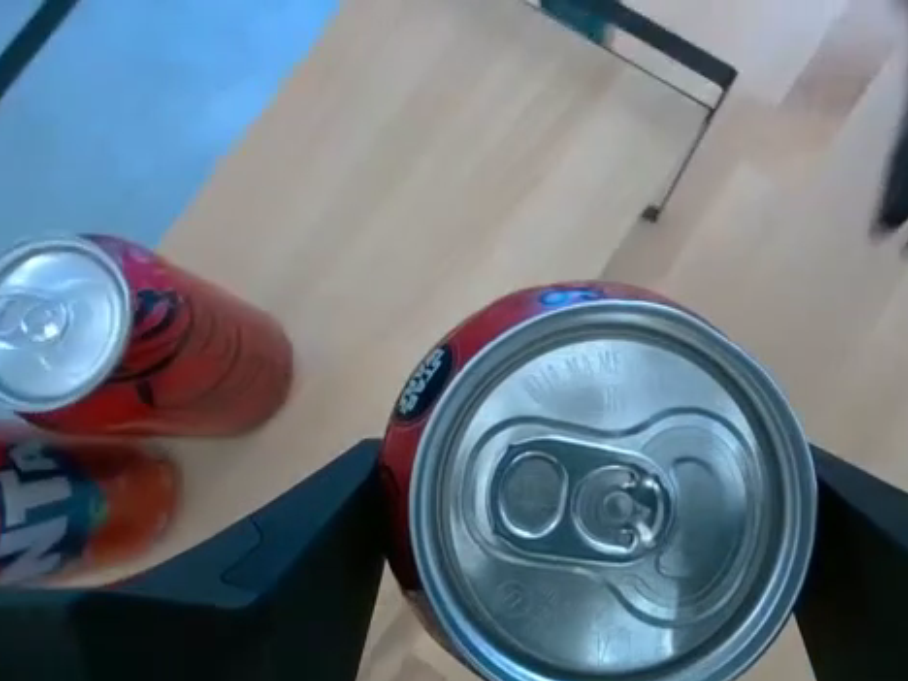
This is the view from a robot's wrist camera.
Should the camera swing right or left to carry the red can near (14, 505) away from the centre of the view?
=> right
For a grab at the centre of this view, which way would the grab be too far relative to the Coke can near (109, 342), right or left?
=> right
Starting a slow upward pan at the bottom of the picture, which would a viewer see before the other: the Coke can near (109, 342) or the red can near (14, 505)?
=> the red can
